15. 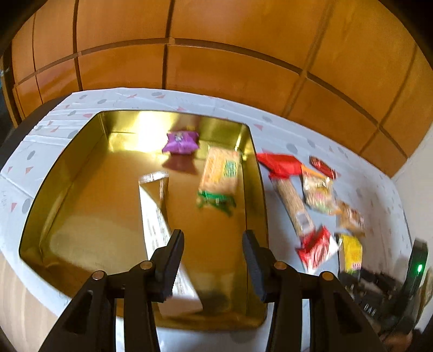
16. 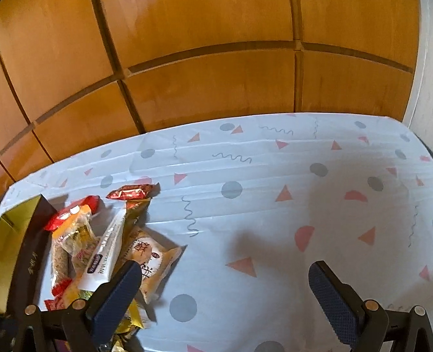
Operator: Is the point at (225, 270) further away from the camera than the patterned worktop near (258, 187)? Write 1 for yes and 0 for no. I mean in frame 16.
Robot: 0
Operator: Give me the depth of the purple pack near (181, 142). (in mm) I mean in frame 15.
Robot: 236 millimeters
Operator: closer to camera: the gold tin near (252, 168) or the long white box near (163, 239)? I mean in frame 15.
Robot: the long white box
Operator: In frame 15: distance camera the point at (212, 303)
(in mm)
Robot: 147 millimeters
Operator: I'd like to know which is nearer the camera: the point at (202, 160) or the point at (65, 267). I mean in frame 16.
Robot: the point at (65, 267)
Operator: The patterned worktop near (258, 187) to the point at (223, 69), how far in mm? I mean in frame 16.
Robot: 270 millimeters
